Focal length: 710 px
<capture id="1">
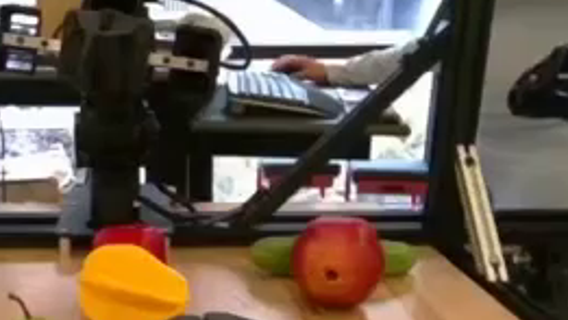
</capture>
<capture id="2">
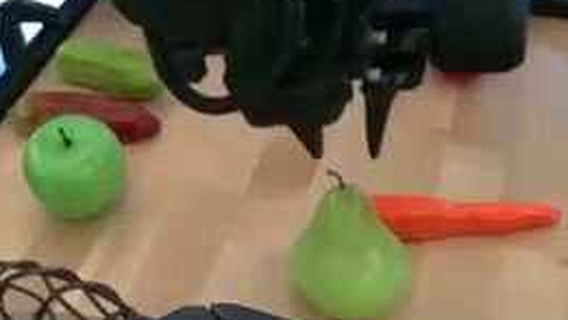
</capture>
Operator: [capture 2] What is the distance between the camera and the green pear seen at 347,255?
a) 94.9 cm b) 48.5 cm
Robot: b
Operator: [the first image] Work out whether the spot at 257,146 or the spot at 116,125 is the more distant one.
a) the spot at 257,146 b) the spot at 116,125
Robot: a
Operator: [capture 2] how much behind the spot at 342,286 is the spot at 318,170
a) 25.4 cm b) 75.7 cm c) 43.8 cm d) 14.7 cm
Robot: d
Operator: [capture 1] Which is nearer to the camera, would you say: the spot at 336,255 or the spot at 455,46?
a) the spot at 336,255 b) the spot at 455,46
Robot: a
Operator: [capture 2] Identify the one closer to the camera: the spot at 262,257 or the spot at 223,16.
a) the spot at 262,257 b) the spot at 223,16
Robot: b
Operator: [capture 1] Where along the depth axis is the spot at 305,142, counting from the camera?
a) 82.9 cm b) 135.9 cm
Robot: b
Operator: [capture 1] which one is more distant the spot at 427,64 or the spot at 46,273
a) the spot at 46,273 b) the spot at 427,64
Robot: b
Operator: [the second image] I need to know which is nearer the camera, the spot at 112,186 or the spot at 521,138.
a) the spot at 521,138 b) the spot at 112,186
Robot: b
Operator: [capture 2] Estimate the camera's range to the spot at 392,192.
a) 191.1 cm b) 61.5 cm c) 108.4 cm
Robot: b
